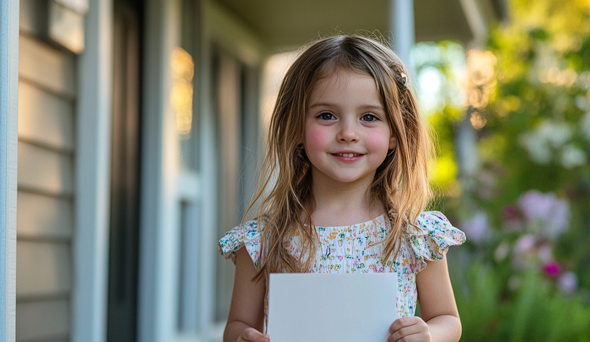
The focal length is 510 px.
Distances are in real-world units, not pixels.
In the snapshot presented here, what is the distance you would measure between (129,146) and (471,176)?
2.78m

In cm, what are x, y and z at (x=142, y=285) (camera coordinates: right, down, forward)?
(-72, 54, 242)

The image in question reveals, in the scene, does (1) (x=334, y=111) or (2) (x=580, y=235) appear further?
(2) (x=580, y=235)

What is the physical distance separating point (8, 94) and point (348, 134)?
0.68 meters

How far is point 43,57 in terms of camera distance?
1810 mm

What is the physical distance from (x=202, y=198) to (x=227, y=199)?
52 cm

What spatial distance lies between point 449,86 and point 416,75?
2.98 m

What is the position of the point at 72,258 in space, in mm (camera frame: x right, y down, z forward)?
(-854, 334, 1975)

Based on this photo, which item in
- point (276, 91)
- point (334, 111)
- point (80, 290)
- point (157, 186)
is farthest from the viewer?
point (157, 186)

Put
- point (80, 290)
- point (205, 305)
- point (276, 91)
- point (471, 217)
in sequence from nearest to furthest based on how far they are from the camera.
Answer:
point (276, 91) < point (80, 290) < point (205, 305) < point (471, 217)

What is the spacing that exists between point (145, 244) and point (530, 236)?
2447 mm

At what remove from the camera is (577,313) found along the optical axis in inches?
109

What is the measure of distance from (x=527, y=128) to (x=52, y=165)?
12.8 feet

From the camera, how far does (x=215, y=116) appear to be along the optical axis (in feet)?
11.2

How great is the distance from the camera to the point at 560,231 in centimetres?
371

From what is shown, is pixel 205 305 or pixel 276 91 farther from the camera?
pixel 205 305

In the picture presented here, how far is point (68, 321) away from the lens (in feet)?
6.37

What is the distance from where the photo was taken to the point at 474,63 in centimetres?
486

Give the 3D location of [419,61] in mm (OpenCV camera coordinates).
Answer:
(1081, -948, 4449)

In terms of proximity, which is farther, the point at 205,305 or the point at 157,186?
the point at 205,305

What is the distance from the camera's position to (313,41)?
1.35 meters

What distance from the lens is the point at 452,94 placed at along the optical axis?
4.91 m

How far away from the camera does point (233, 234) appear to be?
124 cm
